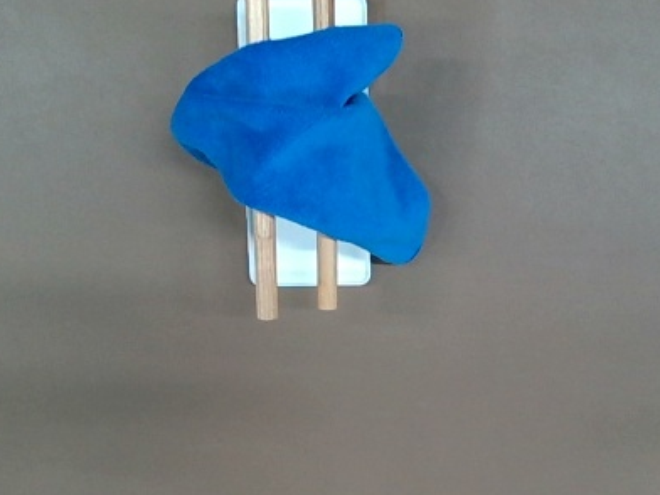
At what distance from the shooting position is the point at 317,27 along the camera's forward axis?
0.45 m

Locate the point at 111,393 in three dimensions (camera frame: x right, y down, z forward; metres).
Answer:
(-0.201, 0.135, 0.599)

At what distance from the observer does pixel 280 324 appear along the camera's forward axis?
585 mm

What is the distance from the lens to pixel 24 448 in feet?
2.00

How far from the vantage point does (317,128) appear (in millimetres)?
435

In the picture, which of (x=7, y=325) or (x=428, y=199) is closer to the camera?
(x=428, y=199)

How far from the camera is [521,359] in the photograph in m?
0.58

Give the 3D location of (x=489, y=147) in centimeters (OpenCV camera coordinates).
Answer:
(13.5, -8.4, 55.9)

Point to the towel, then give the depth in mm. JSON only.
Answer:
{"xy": [303, 159], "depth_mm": 435}

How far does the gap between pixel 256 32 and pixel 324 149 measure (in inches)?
3.24

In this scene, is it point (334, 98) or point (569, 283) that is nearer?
point (334, 98)

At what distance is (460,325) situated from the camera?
57.6 cm

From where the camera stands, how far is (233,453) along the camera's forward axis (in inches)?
23.62

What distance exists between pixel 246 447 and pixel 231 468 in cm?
2.7

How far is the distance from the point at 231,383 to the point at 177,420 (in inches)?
2.49

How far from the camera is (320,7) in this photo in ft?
1.47

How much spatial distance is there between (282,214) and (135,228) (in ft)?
0.65

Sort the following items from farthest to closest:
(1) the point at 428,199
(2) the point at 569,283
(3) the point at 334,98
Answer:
(2) the point at 569,283
(1) the point at 428,199
(3) the point at 334,98
